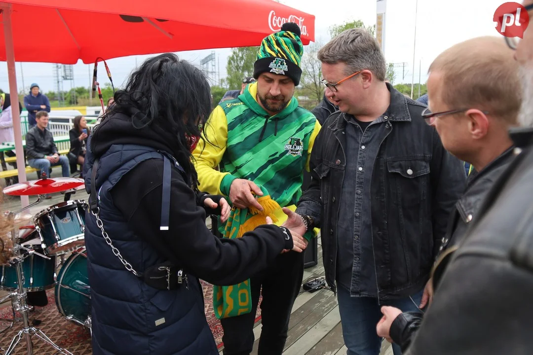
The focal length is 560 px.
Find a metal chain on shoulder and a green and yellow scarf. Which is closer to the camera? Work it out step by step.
Metal chain on shoulder: pixel (111, 245), depth ~ 167.6 cm
Green and yellow scarf: pixel (233, 230), depth ~ 219.8 cm
Comparison: 167.6 < 219.8
Closer: metal chain on shoulder
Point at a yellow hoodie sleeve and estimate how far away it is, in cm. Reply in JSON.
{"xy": [211, 153], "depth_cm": 226.0}
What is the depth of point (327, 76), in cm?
197.2
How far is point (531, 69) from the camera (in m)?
1.095
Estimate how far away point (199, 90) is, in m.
1.727
